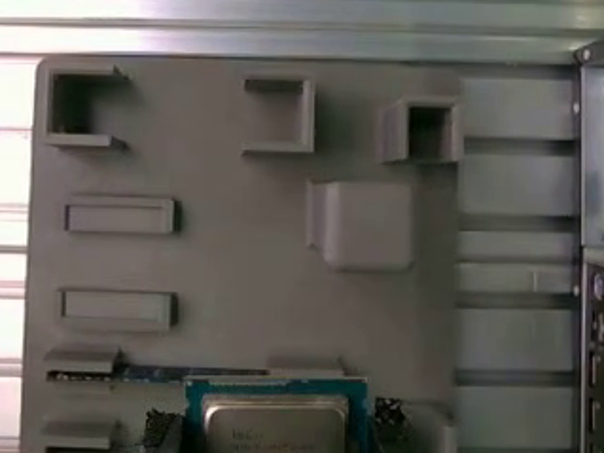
For this image, is the grey fixture block at <233, 256> less than 20 centimetres away from the camera?
A. No B. Yes
A
How far does the camera sit from point <199, 302>?
A. 102 centimetres B. 23 centimetres C. 62 centimetres D. 38 centimetres
D
Point <207, 91> is how far from the camera?
A. 60 centimetres B. 38 centimetres C. 96 centimetres
B
Distance between point <436, 69> and the grey fixture block at <233, 256> please
A. 32 centimetres B. 14 centimetres C. 21 centimetres
B
Tell me the distance from the camera to point <27, 251>.
A. 60 centimetres B. 38 centimetres
B
Please tell me the depth of point <548, 306> as seen from the camera.
A. 41 centimetres B. 22 centimetres
A
